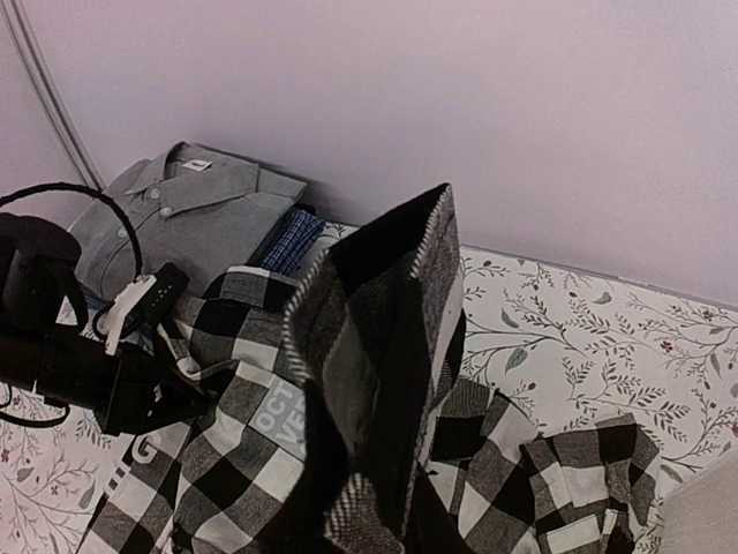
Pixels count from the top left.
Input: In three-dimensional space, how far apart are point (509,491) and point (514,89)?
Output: 0.34 m.
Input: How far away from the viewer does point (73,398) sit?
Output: 0.22 m.
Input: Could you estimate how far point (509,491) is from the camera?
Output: 0.26 m.
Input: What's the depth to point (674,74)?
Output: 0.23 m.
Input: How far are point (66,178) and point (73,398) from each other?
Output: 0.58 m.
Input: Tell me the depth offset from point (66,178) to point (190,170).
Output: -0.17 m.
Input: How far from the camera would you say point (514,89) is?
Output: 0.31 m.
